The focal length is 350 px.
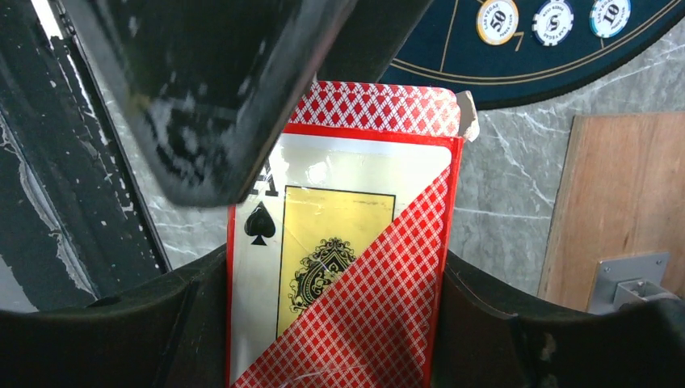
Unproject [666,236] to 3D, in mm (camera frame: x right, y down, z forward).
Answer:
(385, 53, 420)

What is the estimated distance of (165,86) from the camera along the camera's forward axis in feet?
0.151

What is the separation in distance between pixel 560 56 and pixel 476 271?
1.061ft

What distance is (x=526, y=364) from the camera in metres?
0.054

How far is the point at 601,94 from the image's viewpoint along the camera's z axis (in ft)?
1.172

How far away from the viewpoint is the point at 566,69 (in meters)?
0.336

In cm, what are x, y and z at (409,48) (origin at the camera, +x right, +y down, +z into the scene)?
(5.2, -12.5, 30.2)

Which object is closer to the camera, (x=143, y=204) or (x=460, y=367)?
(x=460, y=367)

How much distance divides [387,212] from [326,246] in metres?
0.020

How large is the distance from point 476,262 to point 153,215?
33.7cm

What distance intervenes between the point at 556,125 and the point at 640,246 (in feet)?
0.660

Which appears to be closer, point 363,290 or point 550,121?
point 363,290

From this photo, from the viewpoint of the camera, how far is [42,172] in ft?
0.936

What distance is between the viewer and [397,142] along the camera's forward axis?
96 mm

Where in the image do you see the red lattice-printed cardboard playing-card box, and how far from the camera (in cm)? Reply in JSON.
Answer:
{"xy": [355, 234], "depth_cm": 10.0}

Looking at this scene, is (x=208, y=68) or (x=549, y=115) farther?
(x=549, y=115)

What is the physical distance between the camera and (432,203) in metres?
0.097

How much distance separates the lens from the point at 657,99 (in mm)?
371
